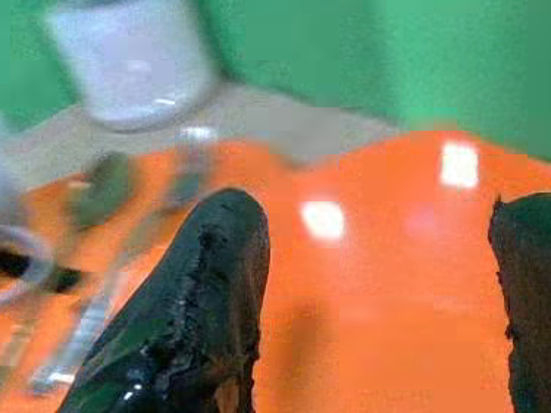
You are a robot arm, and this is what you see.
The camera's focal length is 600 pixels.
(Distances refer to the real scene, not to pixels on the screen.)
How much distance lies between the point at (323,313) and the point at (373,306), point to point? A rough figure will do. Say it as you would aloud.
Two centimetres
how far is the point at (178,391) from the point at (400,218) in real life
A rough figure will do. Say it as you would aloud.
Twenty centimetres
How far away does the point at (323,313) sit from the point where this was shot? A rough figure will do. Say it as you would aloud.
Twenty-six centimetres
closest to cam between the point at (400,218) and the point at (178,391)?
The point at (178,391)
the depth at the point at (448,212)? A rough figure will do. Say it as you would aloud.
Twenty-five centimetres
Distance of the point at (11,180) relative to the point at (448,212)? A rough figure will do. Say it as you would aloud.
Twenty-four centimetres
Verify: the point at (11,180) has smaller depth from the camera than the point at (481,21).
No
Along the viewing direction, how far away is the point at (373,306)? A rough figure will do. Say it as you would aloud.
Twenty-six centimetres
